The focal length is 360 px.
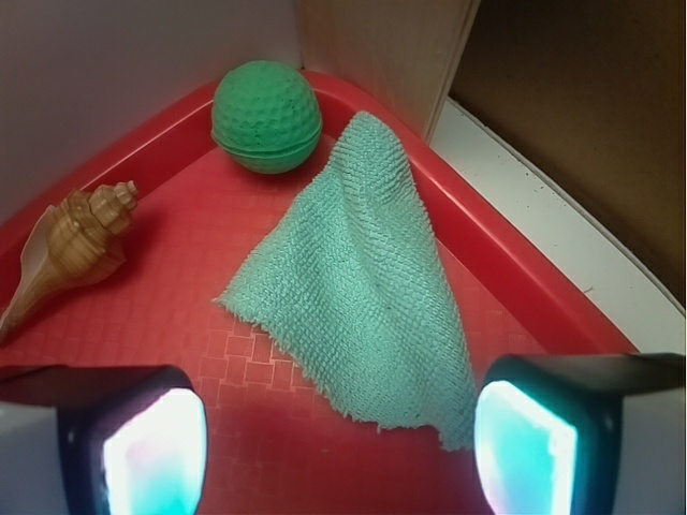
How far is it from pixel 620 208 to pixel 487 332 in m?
0.077

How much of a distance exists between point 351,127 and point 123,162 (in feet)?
0.295

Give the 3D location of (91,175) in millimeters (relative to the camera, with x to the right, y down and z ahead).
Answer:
(-91, -34, 133)

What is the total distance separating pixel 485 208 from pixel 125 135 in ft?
0.467

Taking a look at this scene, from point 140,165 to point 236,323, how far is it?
0.249 feet

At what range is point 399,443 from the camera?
11.2 cm

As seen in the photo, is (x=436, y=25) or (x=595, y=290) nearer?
(x=436, y=25)

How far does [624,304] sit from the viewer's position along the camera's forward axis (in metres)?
0.131

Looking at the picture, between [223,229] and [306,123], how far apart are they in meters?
0.051

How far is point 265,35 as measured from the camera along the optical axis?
147 mm

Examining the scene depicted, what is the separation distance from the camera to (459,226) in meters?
0.127

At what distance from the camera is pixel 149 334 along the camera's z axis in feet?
0.417

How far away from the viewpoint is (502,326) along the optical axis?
0.124m

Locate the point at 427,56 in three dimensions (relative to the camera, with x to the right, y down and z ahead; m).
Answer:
(0.032, -0.065, 0.108)

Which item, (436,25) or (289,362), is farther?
(289,362)

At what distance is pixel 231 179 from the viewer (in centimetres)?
14.8

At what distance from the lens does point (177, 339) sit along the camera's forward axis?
0.414ft

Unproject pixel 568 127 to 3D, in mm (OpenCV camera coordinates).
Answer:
(95, -53, 132)

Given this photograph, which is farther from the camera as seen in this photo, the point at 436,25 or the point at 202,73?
the point at 202,73

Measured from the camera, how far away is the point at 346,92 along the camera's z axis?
5.68 inches

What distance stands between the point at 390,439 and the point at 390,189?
0.082 meters
